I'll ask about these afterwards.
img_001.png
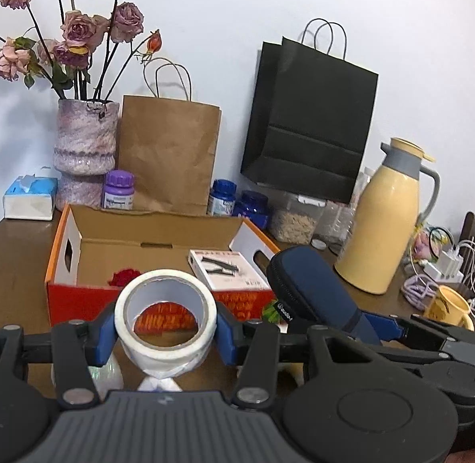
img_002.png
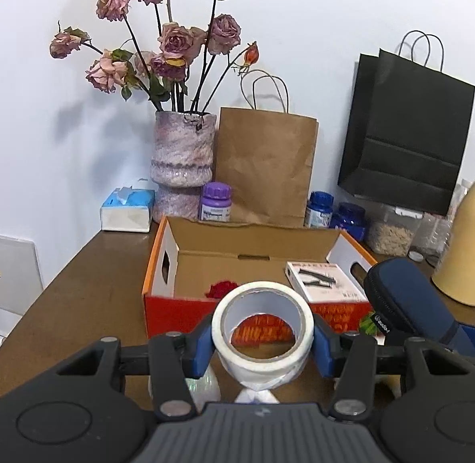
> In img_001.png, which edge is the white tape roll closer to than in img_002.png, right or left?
Left.
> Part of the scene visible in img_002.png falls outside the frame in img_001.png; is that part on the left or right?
Left.
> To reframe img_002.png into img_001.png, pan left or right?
Right.
